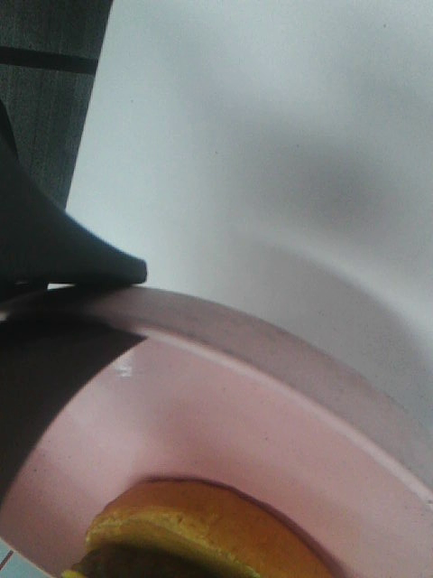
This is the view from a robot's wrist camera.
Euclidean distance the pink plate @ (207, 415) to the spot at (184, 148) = 11.3 centimeters
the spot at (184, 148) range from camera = 19.3 centimeters
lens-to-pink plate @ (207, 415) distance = 14.1 centimeters
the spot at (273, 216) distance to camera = 19.3 centimeters
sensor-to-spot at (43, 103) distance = 97.0 centimeters
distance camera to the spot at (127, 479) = 17.1 centimeters
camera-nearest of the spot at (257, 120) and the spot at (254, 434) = the spot at (254, 434)
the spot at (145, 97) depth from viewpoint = 18.9 centimeters
